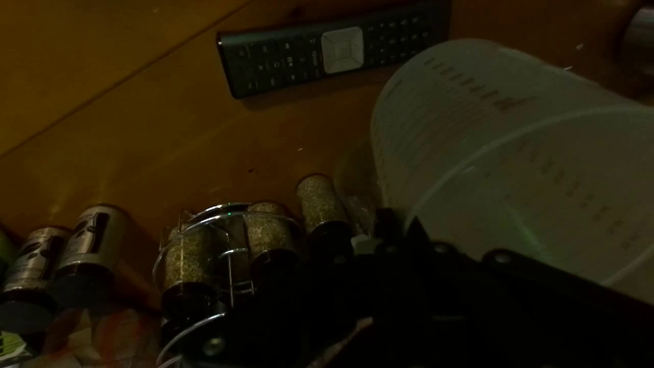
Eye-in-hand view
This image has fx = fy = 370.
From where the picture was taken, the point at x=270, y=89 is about 12in away.
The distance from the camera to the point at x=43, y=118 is 12in.
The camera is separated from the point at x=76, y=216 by 15in.
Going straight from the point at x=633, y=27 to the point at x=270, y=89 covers 15in.
